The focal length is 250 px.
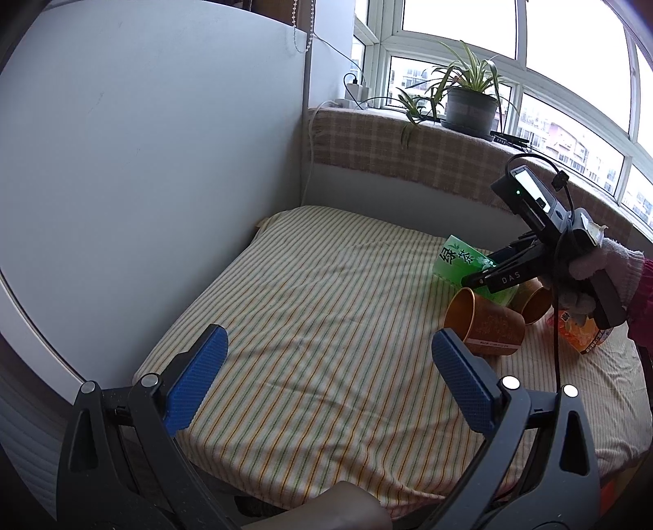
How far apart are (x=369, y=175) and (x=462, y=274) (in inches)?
13.56

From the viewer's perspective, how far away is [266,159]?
45.7 cm

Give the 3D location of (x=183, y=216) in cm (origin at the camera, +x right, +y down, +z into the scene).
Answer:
(-20.2, -5.9, 30.8)

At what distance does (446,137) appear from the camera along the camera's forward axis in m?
0.44

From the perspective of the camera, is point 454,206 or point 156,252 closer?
point 156,252

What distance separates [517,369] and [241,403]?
1.008 ft

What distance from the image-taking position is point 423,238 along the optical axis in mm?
443

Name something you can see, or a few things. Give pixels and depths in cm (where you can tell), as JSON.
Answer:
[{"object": "potted plant", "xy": [465, 106], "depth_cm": 45.6}, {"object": "orange snack packet", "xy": [583, 336]}]

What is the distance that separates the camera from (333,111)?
496mm

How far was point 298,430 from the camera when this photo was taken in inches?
6.87

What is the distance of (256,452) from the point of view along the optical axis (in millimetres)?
152

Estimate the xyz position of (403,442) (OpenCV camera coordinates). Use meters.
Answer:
(0.067, 0.160, 0.169)

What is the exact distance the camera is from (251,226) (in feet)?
1.58

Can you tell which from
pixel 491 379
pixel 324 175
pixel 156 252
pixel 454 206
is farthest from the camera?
pixel 324 175

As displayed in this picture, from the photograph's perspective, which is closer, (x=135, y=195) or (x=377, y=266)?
(x=135, y=195)

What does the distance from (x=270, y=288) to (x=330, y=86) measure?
568mm

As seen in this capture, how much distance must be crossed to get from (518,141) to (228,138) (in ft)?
3.00

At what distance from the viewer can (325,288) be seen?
0.32m
